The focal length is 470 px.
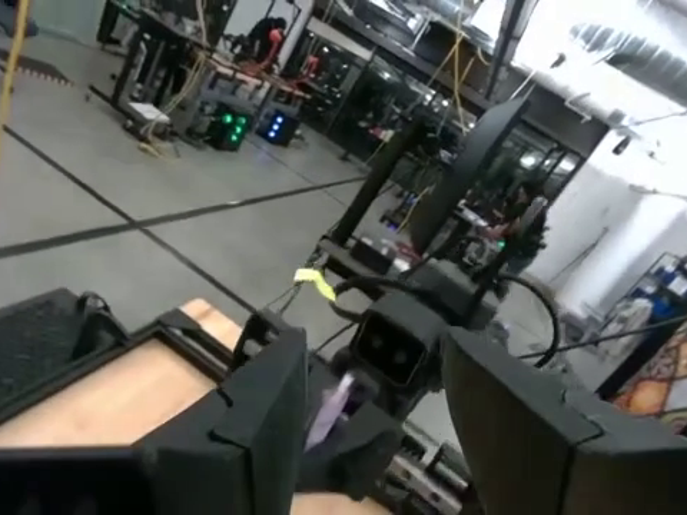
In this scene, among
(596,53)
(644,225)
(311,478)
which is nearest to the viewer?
(311,478)

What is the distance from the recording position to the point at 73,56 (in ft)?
16.107

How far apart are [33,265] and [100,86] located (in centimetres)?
312.6

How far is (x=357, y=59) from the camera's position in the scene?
5493 millimetres

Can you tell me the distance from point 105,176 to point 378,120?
348.0cm

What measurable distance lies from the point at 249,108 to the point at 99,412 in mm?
5032

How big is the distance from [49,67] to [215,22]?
161.4cm

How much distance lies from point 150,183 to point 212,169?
3.457 feet

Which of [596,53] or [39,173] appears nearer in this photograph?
[39,173]

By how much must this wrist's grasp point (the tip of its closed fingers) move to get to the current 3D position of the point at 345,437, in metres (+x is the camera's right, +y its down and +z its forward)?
(-0.005, 0.081, 0.149)

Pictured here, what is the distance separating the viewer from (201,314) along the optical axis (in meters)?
0.896

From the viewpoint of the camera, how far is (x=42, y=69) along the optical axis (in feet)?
13.485

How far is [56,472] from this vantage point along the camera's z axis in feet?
0.112

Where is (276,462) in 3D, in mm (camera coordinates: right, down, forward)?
(-11, 33, 72)

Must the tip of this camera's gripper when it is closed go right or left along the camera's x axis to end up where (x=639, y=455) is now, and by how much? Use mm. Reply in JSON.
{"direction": "right", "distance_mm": 24}

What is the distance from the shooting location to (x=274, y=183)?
5.100 m

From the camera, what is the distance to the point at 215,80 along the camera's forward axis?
4.748m

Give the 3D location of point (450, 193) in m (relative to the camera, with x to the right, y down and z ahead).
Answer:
(0.262, -0.157, 1.157)

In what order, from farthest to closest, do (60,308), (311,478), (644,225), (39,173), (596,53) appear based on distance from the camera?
(644,225) → (596,53) → (39,173) → (60,308) → (311,478)

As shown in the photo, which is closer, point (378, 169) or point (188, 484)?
point (188, 484)

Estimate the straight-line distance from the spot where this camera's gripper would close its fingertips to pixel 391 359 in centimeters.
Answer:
19.9

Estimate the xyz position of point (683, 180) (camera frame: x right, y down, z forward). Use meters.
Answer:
(3.464, -0.781, 4.804)

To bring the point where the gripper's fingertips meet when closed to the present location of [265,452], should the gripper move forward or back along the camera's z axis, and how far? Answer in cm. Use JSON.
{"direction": "back", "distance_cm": 4.3}

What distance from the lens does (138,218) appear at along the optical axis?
2.856m

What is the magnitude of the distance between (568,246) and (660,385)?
6.289ft

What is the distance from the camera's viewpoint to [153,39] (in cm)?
414.4

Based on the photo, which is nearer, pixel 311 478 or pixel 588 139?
pixel 311 478
